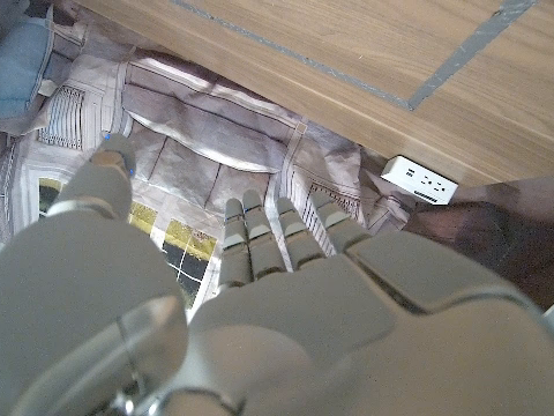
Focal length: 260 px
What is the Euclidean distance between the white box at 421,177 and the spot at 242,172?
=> ~45.4 cm
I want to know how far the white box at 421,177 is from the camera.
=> About 63.5 cm from the camera.
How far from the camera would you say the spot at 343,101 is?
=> 53.2 cm.
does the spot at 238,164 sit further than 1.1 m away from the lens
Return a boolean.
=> false
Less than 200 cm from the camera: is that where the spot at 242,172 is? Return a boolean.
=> true
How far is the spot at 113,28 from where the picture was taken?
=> Approximately 76.9 cm.
